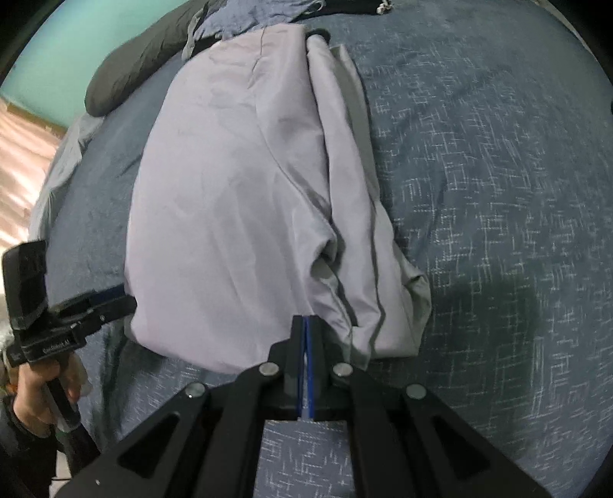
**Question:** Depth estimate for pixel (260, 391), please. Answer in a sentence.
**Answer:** Seen from the camera, pixel (260, 391) lies at a depth of 0.068 m.

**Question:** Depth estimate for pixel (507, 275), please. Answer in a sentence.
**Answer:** Seen from the camera, pixel (507, 275) lies at a depth of 0.100 m.

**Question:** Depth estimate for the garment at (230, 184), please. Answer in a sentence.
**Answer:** Seen from the camera, the garment at (230, 184) lies at a depth of 0.141 m.

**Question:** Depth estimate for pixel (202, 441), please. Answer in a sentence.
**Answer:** Seen from the camera, pixel (202, 441) lies at a depth of 0.051 m.

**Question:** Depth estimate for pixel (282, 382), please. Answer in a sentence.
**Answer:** Seen from the camera, pixel (282, 382) lies at a depth of 0.076 m.

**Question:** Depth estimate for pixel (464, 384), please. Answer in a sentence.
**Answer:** Seen from the camera, pixel (464, 384) lies at a depth of 0.095 m.

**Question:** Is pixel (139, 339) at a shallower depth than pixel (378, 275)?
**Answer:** Nope.

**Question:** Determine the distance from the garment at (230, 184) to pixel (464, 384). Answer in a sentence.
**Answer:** The garment at (230, 184) and pixel (464, 384) sit about 0.184 m from each other.

